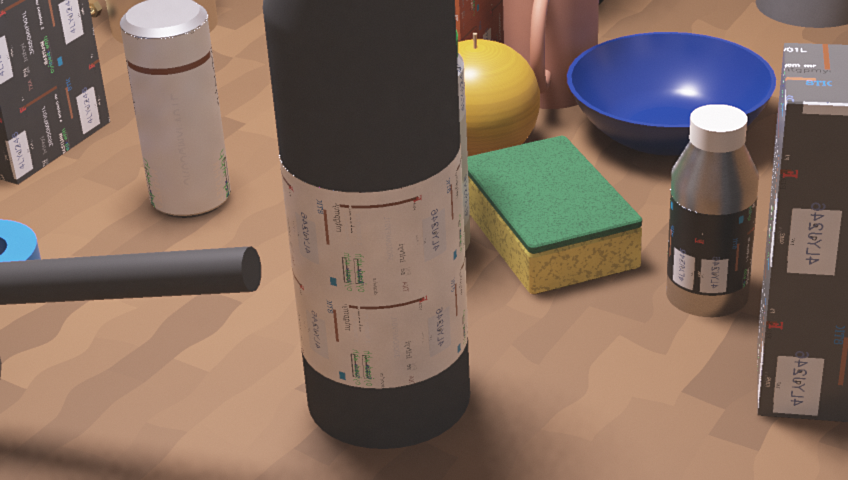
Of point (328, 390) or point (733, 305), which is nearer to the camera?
point (328, 390)

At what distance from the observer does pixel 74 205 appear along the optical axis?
1.012 metres

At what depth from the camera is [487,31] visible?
1113mm

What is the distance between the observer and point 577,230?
0.894 m

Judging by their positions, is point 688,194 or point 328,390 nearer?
point 328,390

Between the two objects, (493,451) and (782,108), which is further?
(493,451)

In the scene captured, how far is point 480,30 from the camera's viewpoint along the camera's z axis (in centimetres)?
110.0

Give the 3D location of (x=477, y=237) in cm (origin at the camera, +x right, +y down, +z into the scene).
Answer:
(3.3, -0.2, 95.7)

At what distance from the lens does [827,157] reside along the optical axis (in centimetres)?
71.2

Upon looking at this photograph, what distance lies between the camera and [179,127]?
95.2 cm

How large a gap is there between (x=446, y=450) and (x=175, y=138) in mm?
290

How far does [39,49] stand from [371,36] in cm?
42.7

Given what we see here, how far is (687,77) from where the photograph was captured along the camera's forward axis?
1086 millimetres

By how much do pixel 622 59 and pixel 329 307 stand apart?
414mm

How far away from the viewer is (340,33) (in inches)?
26.28

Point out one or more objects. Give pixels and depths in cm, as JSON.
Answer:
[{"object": "bowl", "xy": [665, 86], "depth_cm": 108.8}, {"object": "mug", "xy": [551, 41], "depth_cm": 106.3}]

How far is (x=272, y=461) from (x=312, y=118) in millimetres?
195

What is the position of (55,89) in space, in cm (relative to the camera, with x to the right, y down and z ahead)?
(-25.0, -10.2, 104.6)
